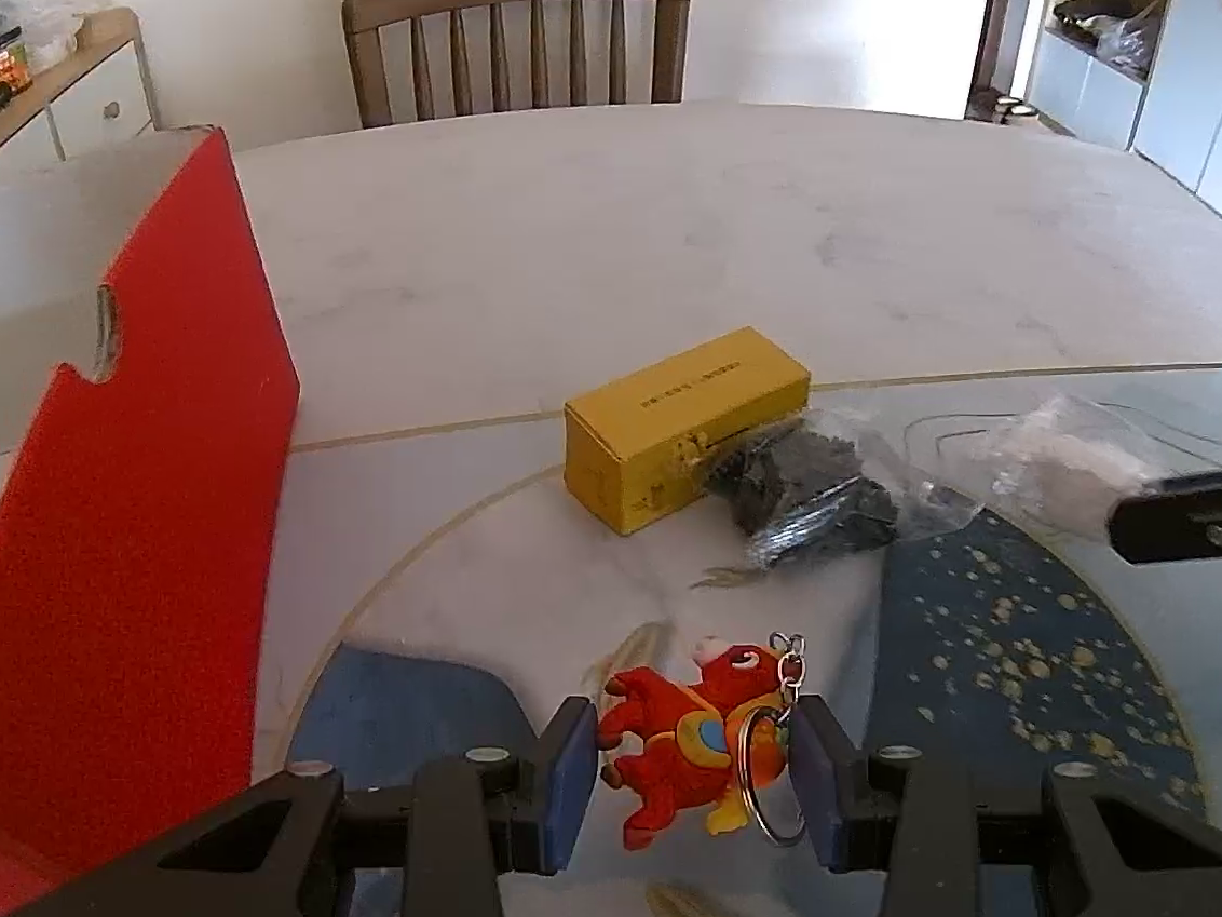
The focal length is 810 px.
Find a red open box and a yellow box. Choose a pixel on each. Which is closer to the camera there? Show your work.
Red open box: pixel (127, 536), depth ≈ 13.5 cm
Yellow box: pixel (687, 427), depth ≈ 22.5 cm
Compare the depths: 13.5 < 22.5
Answer: red open box
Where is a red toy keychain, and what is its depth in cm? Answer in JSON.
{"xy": [691, 738], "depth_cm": 14.7}
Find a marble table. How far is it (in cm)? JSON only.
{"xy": [701, 233], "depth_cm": 36.3}
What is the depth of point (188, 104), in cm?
90.2
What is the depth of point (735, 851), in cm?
17.8
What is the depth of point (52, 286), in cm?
21.0
